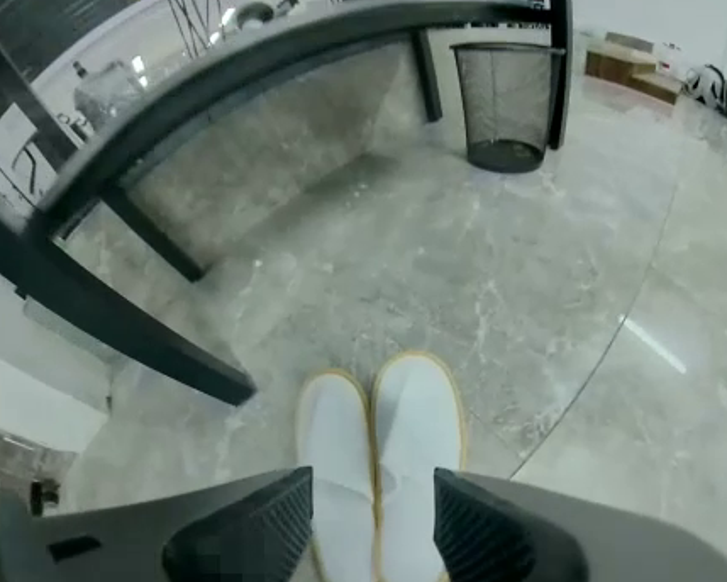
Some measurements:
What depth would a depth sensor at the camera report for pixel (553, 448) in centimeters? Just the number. 18.9
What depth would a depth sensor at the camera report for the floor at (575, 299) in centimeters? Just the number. 27.8
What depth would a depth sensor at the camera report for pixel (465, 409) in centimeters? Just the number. 23.8
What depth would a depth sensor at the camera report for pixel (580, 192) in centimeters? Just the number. 39.9
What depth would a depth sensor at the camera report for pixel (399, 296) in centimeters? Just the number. 35.0
